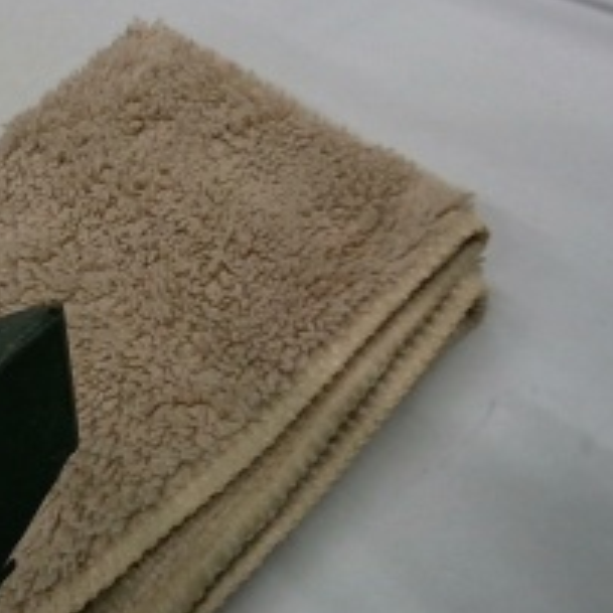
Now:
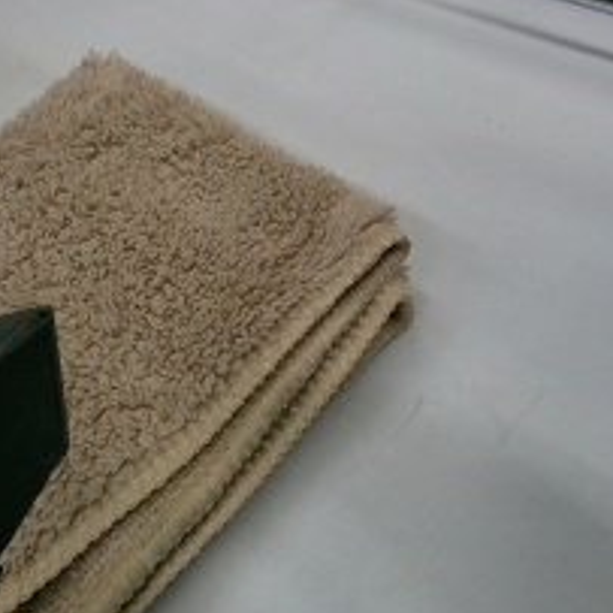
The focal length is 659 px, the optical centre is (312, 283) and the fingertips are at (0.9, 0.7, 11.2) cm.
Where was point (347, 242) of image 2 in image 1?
[421, 231]
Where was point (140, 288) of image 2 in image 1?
[194, 274]
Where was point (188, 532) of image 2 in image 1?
[250, 541]
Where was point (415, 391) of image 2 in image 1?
[489, 393]
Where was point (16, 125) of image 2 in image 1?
[57, 96]
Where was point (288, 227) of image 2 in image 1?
[355, 213]
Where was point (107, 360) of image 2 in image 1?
[159, 352]
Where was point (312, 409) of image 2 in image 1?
[382, 410]
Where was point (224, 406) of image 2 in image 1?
[289, 405]
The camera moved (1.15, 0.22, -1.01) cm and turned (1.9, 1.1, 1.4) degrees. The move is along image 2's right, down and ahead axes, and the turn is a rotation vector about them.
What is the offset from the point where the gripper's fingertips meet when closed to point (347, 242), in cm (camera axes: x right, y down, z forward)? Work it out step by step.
In image 1: (421, 231)
Lens distortion: small
Corrected for the turn = (421, 231) rotated by (-1.9, -1.1, -1.4) degrees = (407, 251)
Disparity in x = 407 - 347 = 60 px
Pixels from centre = 407 - 312 = 95 px
Depth = (focal length * move right - pixels from centre * move ahead) / disparity = (659 * 1.15 - 95 * (-1.01)) / 60 = (757.85 - (-95.95)) / 60 = 853.8 / 60 = 14.2 cm
Right of the camera = (x - centre x) * depth / focal length = (347 - 312) * 14.2 / 659 = 0.8 cm
Down from the camera = (y - centre y) * depth / focal length = (242 - 283) * 14.2 / 659 = -0.9 cm
From the fingertips = (right, down, depth) - fingertips = (0.8, -0.9, 14.2) - (0.9, 0.7, 11.2) = (-0.1, -1.6, 3.0) cm
Would the fingertips close on that exact spot? no
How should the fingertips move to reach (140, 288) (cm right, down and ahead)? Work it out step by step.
In image 1: (194, 274)
Lens distortion: small
Corrected for the turn = (194, 274) rotated by (-1.9, -1.1, -1.4) degrees = (181, 299)
Disparity in x = 181 - 140 = 41 px
Pixels from centre = 181 - 312 = -131 px
Depth = (focal length * move right - pixels from centre * move ahead) / disparity = (659 * 1.15 - (-131) * (-1.01)) / 41 = (757.85 - 132.31) / 41 = 625.54 / 41 = 15.3 cm
Right of the camera = (x - centre x) * depth / focal length = (140 - 312) * 15.3 / 659 = -4.0 cm
Down from the camera = (y - centre y) * depth / focal length = (288 - 283) * 15.3 / 659 = 0.1 cm
From the fingertips = (right, down, depth) - fingertips = (-4.0, 0.1, 15.3) - (0.9, 0.7, 11.2) = (-4.9, -0.6, 4.1) cm
Would the fingertips close on that exact spot? no
